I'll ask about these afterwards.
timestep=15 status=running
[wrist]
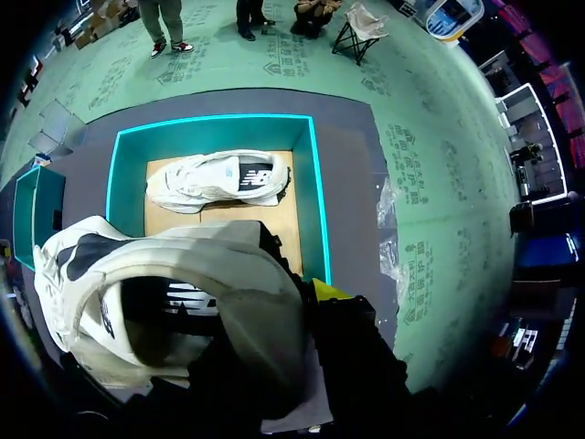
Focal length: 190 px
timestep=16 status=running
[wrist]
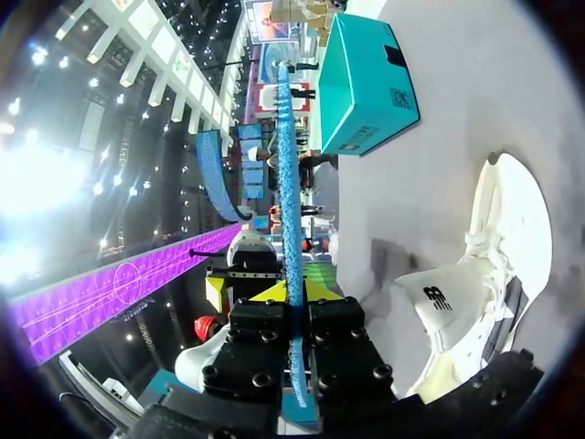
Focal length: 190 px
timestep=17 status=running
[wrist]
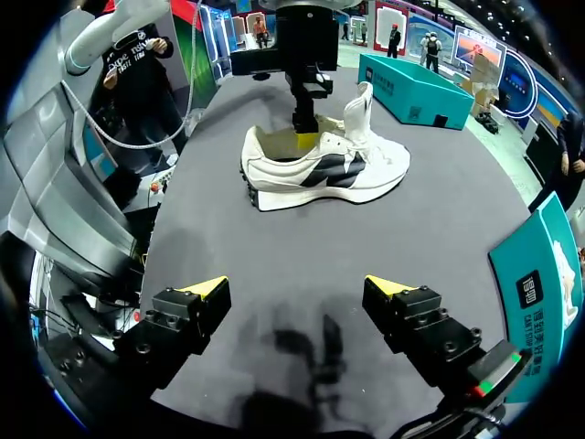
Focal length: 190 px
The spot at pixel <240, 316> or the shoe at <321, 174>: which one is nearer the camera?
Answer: The spot at pixel <240, 316>.
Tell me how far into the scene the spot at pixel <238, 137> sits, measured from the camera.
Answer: 0.44m.
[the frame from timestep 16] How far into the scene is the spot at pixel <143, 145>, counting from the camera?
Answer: 4.32m.
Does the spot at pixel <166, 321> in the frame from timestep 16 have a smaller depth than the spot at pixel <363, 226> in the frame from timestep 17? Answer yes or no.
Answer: No.
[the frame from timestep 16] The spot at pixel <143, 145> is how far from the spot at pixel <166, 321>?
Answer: 5.95m.
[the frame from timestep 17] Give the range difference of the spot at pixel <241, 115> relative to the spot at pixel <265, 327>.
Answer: 0.31m.
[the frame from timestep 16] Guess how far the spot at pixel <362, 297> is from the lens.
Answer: 0.61m.
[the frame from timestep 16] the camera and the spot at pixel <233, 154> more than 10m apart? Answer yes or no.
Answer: No.
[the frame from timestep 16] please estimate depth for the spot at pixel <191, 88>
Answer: 5.71m.
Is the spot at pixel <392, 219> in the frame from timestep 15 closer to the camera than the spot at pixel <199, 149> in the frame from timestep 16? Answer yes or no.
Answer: Yes.
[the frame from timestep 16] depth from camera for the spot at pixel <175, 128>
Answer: 5.63m.
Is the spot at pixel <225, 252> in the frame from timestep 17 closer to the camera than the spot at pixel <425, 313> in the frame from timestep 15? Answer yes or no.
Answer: Yes.
